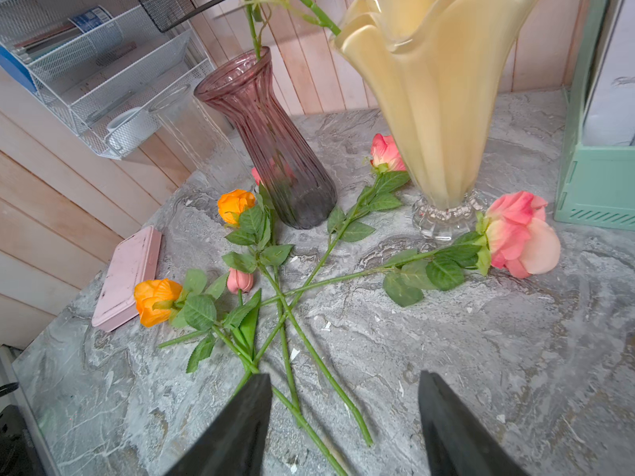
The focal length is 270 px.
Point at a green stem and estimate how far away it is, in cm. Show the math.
Position in the image: (310, 348)
Edge pixels: (261, 265), (373, 442)
Size in the image = sqrt((373 - 261)^2 + (442 - 265)^2) = 209 px
Real size ≈ 24.8 cm
Depth = focal length * real size / size in the image = 270 * 24.8 / 209 = 32.0 cm
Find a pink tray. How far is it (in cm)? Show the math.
Position in the image: (135, 255)
Edge pixels: (111, 330), (147, 227)
Size in the image = sqrt((147 - 111)^2 + (330 - 227)^2) = 109 px
Real size ≈ 20.6 cm
Depth = focal length * real size / size in the image = 270 * 20.6 / 109 = 51.0 cm
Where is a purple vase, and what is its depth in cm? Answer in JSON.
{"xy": [236, 90], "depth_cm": 28.2}
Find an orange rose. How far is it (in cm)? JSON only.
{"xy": [154, 291], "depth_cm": 38.5}
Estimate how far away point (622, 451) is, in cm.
18.3
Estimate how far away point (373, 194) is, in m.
0.40
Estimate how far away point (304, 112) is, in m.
0.74
